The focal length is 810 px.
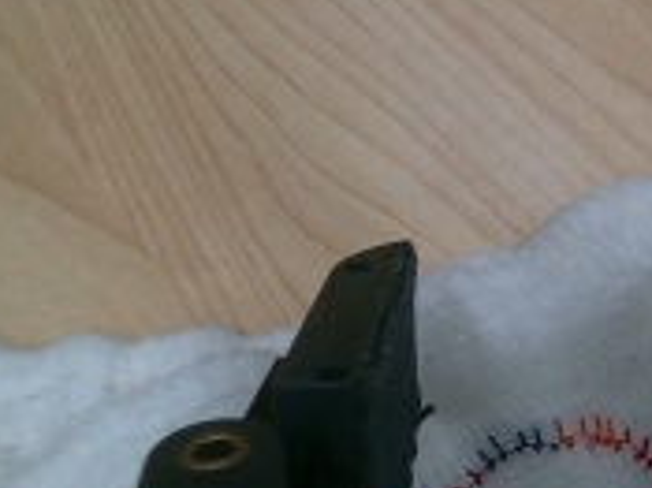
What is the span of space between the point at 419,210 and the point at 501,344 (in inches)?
1.50

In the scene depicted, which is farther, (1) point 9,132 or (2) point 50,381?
(1) point 9,132

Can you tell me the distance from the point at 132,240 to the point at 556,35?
82 millimetres

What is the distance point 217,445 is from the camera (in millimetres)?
70

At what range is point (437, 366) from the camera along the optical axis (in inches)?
3.94

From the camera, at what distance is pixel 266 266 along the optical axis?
5.21 inches

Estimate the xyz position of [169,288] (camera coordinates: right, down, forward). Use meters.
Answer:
(-0.023, 0.007, 0.133)

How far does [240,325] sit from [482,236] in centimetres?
4.0

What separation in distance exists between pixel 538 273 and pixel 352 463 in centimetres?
6.3

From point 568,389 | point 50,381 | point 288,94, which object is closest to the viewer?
point 568,389

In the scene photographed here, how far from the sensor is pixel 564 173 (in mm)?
134

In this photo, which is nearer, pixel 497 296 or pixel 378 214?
pixel 497 296

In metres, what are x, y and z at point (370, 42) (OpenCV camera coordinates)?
(0.009, -0.037, 0.149)

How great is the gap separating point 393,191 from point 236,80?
0.035 meters

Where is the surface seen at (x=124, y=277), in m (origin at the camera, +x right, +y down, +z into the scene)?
(-0.030, 0.005, 0.134)

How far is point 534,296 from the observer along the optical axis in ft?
0.359

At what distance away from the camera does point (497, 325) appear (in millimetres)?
103

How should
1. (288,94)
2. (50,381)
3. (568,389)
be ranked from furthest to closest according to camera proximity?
1. (288,94)
2. (50,381)
3. (568,389)

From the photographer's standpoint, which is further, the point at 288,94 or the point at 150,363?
the point at 288,94

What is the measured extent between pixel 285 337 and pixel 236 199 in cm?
3.0

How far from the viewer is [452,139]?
139 millimetres

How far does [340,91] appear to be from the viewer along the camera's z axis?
0.145 meters

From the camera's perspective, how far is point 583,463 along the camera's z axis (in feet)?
0.299
